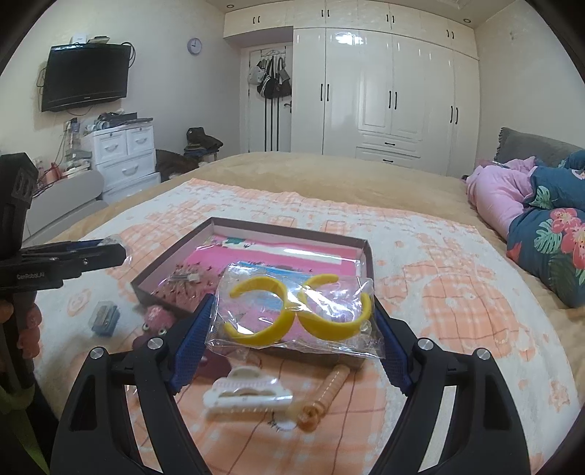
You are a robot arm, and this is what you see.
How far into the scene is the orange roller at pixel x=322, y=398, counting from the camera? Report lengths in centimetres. 15.7 cm from the camera.
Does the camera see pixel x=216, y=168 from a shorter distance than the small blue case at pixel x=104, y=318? no
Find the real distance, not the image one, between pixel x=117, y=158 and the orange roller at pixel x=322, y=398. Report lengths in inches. Best guess: 65.7 in.
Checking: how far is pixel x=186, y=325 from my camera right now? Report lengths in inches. Around 3.2 in.
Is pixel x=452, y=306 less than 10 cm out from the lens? no
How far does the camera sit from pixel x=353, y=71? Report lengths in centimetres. Close to 196.6 cm.
